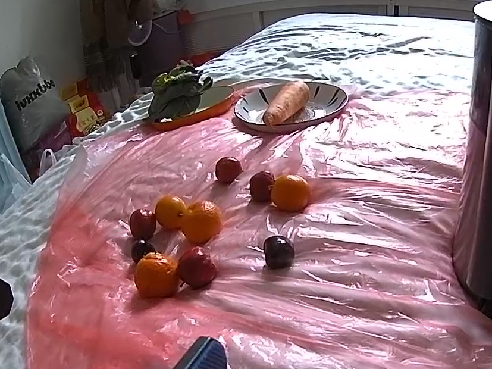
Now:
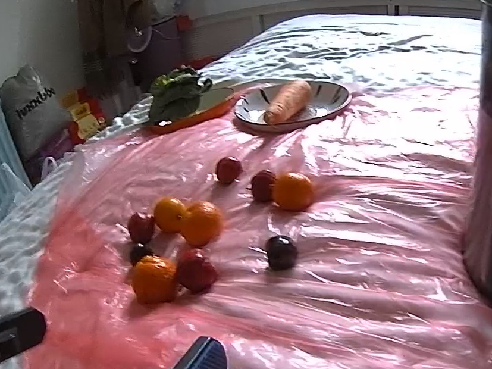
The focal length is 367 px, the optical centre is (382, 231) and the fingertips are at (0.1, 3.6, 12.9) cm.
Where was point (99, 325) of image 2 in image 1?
[103, 319]
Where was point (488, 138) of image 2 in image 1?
[476, 149]
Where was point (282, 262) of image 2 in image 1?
[279, 261]
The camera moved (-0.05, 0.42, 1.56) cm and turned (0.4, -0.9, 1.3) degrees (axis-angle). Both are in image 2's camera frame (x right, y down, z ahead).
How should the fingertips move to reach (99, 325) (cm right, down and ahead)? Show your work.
In image 1: (103, 319)
Lens distortion: too large to triangulate
Depth: about 22.7 cm
Right of the camera: about -23.1 cm
Down from the camera: about 7.7 cm
Offset = (right, down, depth) - fingertips = (-23.1, 7.7, 22.7) - (0.1, 3.6, 12.9) = (-23.2, 4.1, 9.8) cm
Would closing now pinch that exact spot? no
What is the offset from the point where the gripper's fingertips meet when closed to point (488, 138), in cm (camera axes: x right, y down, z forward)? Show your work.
In image 1: (476, 149)
Lens distortion: too large to triangulate
Depth: about 23.3 cm
Right of the camera: about 7.1 cm
Down from the camera: about -6.2 cm
Offset = (right, down, depth) - fingertips = (7.1, -6.2, 23.3) - (0.1, 3.6, 12.9) = (7.0, -9.8, 10.4) cm
Would closing now pinch that exact spot? no
